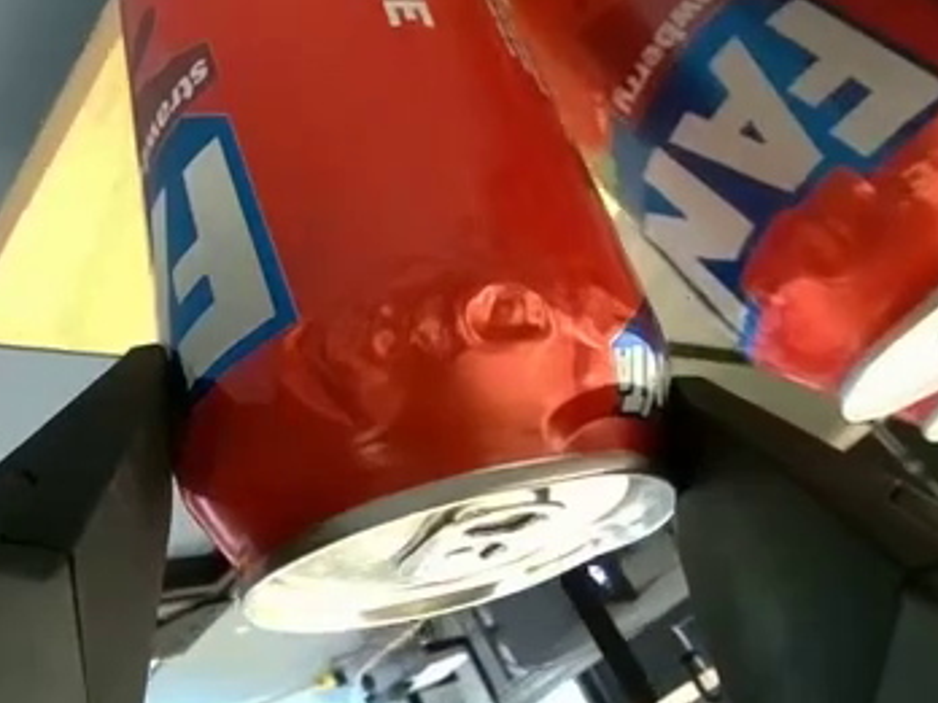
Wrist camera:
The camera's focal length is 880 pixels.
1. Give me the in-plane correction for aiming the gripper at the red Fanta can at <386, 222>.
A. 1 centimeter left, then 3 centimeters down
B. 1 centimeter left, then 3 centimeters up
B
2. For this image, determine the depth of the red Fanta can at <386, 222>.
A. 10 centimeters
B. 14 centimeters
A
